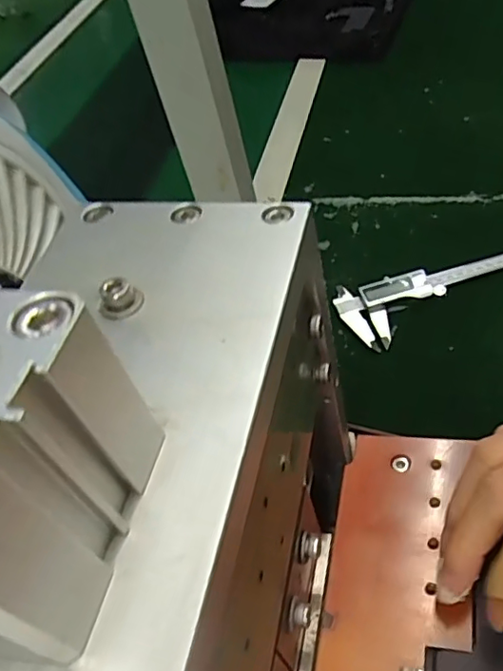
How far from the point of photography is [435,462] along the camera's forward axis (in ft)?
0.843

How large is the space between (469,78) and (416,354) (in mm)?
446

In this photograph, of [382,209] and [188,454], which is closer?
[188,454]

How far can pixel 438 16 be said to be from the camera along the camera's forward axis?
846 millimetres

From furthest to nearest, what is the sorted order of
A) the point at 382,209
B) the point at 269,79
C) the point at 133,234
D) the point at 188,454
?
1. the point at 269,79
2. the point at 382,209
3. the point at 133,234
4. the point at 188,454

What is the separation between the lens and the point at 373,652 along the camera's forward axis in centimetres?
20.6

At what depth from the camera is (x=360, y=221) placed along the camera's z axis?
0.577 m

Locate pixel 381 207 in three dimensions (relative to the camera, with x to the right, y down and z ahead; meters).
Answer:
(0.138, -0.126, 0.588)

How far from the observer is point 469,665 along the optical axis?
0.193 m

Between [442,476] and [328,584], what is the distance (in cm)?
7.2

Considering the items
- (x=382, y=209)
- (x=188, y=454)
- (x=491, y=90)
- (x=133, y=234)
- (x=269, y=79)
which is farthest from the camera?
(x=269, y=79)

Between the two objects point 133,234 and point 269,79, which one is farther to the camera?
point 269,79

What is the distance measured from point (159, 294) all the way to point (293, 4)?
2.953ft

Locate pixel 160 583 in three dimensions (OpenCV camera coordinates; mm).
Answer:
(-16, 48, 111)

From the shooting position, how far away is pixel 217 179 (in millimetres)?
494

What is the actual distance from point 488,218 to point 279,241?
44.1 centimetres

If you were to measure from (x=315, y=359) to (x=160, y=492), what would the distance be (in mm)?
107

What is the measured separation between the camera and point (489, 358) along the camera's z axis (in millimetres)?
429

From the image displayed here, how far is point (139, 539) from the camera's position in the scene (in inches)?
4.67

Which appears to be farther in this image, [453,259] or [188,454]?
[453,259]

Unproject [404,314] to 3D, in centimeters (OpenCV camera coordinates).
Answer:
(13.2, -1.6, 47.2)

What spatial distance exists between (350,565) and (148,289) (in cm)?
14.2

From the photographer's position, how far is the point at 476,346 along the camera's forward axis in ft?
1.440
